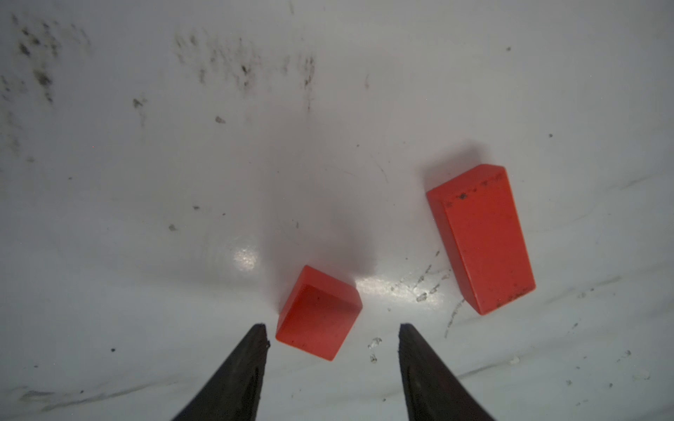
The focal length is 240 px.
- From where this photo was taken, how far away is pixel [171, 220]?
(A) 0.070 m
(B) 0.153 m
(C) 0.226 m
(D) 0.104 m
- (D)
- From where this photo was taken, how far away is pixel [588, 135]?
(A) 0.110 m
(B) 0.375 m
(C) 0.165 m
(D) 0.249 m
- (A)
- From where this photo was taken, how far away is pixel [270, 102]?
(A) 0.058 m
(B) 0.096 m
- (B)
- From where this photo was taken, how far away is pixel [251, 149]?
(A) 0.099 m
(B) 0.154 m
- (A)
- From where this photo was taken, how far away is pixel [459, 68]?
(A) 0.098 m
(B) 0.066 m
- (A)
- From where this photo was taken, how far away is pixel [78, 250]?
(A) 0.241 m
(B) 0.158 m
(C) 0.068 m
(D) 0.103 m
- (D)
- I want to know how far pixel [149, 86] is from the camera.
(A) 0.091 m
(B) 0.173 m
(C) 0.025 m
(D) 0.048 m
- (A)
